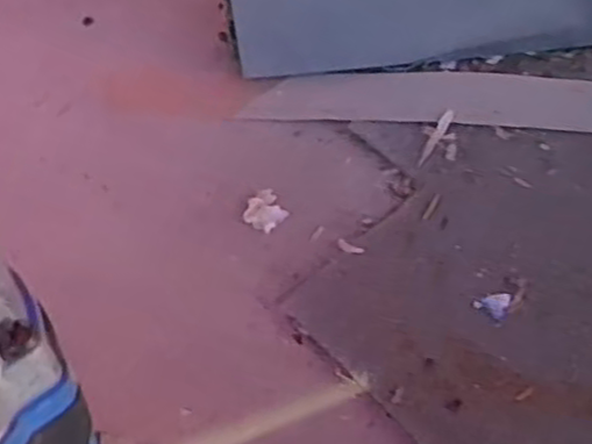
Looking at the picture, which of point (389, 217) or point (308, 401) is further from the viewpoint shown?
point (389, 217)

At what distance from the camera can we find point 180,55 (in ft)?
3.284

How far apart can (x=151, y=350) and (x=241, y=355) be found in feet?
0.274

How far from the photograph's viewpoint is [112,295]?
81.3 centimetres

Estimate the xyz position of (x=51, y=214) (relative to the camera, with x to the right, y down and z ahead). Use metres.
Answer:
(-0.256, -0.008, 0.877)

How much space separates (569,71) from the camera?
94.2 centimetres

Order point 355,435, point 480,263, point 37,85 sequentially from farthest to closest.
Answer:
1. point 37,85
2. point 480,263
3. point 355,435

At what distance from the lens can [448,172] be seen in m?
0.860

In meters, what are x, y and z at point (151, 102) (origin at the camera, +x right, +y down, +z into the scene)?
(-0.164, -0.136, 0.956)

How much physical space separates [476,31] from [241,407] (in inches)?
20.36

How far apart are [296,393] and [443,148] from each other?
1.030ft

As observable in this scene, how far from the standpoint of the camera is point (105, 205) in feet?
2.843

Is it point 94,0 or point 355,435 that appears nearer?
point 355,435

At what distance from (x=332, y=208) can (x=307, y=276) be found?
0.090 meters

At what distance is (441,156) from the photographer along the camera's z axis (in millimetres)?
876

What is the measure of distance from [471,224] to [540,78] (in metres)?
0.229

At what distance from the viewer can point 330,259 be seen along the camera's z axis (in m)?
0.811

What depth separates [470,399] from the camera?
0.680m

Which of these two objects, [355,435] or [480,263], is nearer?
[355,435]

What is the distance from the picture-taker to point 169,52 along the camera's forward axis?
1.006m

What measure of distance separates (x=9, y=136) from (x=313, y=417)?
489 mm

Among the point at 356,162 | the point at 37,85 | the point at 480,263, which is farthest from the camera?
the point at 37,85

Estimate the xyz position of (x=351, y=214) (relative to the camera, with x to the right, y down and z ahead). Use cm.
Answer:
(5.7, -0.8, 85.2)
